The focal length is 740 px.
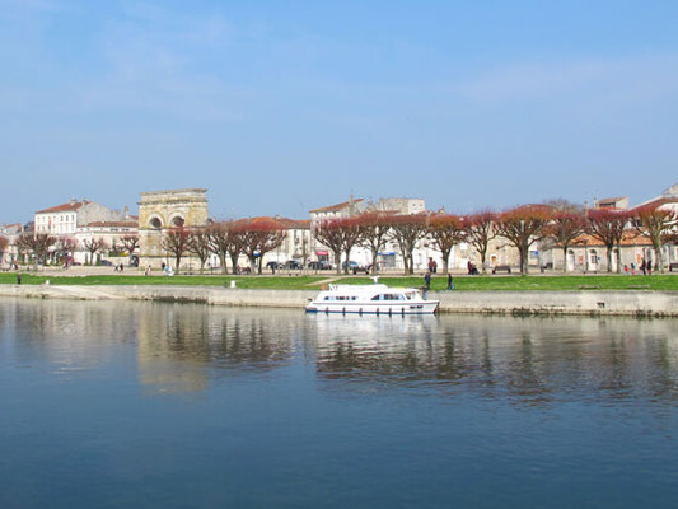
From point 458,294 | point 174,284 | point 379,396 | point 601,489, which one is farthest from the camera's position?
point 174,284

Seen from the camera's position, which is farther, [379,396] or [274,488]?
[379,396]

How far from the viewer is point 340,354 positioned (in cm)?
3111

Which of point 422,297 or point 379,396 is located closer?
point 379,396

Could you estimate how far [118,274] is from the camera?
77005 millimetres

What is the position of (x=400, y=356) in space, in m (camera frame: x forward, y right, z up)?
(30.00, 2.47, -4.14)

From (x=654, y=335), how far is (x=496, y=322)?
9304mm

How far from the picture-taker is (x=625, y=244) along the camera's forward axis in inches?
2670

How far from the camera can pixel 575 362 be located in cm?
2753

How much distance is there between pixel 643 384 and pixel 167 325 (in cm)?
2878

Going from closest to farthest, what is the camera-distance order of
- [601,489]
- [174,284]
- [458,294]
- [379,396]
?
[601,489]
[379,396]
[458,294]
[174,284]

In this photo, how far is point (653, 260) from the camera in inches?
2684

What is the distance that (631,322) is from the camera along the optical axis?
132 feet

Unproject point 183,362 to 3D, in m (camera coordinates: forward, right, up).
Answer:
(29.79, -6.17, -4.28)

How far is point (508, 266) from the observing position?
206 feet

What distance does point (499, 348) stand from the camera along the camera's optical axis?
3166 centimetres

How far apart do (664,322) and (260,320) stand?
23.4 metres

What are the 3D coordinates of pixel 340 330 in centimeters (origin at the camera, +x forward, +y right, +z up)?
(4024, 7, -410)

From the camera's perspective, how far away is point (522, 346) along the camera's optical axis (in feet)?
104

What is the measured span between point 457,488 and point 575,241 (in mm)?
59632

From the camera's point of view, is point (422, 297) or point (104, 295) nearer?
point (422, 297)

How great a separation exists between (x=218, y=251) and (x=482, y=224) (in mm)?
26729

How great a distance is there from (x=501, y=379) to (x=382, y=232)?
43484mm
